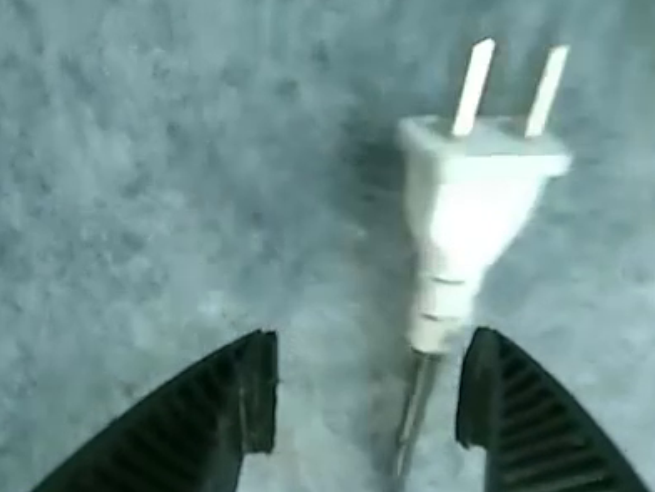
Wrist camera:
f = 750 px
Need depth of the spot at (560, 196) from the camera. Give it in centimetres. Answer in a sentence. It's roughly 12.3cm from the lens.
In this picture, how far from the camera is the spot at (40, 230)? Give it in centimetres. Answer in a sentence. It's roughly 11.8cm from the lens.
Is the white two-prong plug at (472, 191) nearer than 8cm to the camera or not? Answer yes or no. no
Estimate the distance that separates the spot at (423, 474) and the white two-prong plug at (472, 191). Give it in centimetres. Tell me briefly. About 6.0cm, straight-line.
